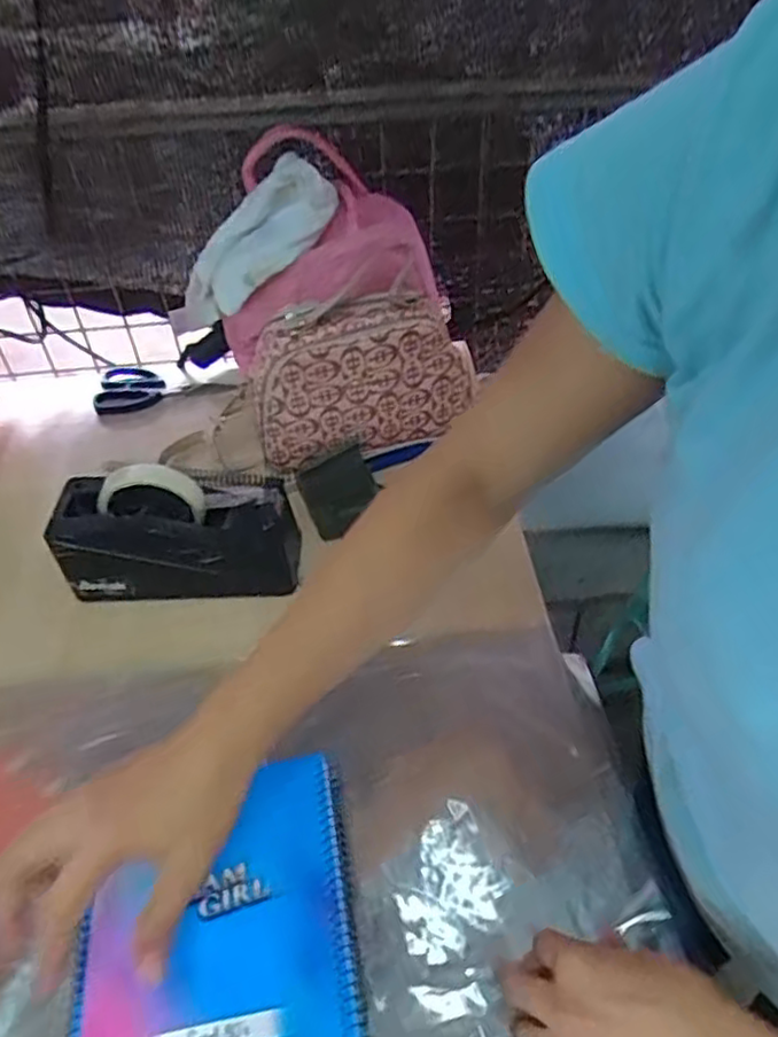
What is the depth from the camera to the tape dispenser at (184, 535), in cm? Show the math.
Edge pixels: (43, 536), (299, 528)
Real size across the line of sight: about 22.4 cm
Apparent size = sqrt((299 - 43)^2 + (536 - 528)^2) = 256 px
Focal length: about 740 px
Depth = focal length * real size / apparent size = 740 * 22.4 / 256 = 64.8 cm
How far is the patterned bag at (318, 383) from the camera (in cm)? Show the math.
Edge pixels: (160, 454), (475, 387)
Real size across the line of sight: about 32.9 cm
Apparent size = sqrt((475 - 160)^2 + (454 - 387)^2) = 322 px
Depth = focal length * real size / apparent size = 740 * 32.9 / 322 = 75.6 cm
